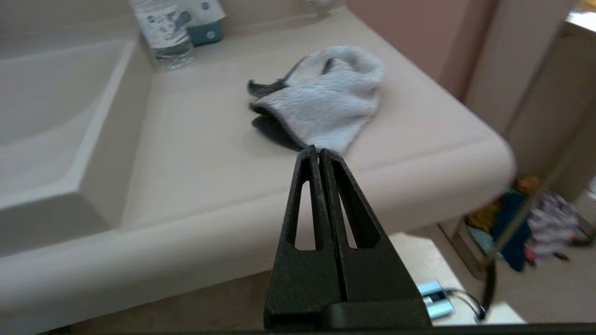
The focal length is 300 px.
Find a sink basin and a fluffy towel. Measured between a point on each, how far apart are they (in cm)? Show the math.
Sink basin: pixel (73, 98), depth ≈ 47.5 cm
Fluffy towel: pixel (317, 105), depth ≈ 29.6 cm
Gap across the image ≈ 38.1 cm
Depth gap = 47.5 - 29.6 = 17.9 cm
Distance = √(gap across the image² + depth gap²) = √(38.1² + 17.9²) = 42.1 cm
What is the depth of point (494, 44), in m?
0.678
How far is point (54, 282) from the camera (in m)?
0.240
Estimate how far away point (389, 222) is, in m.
0.283
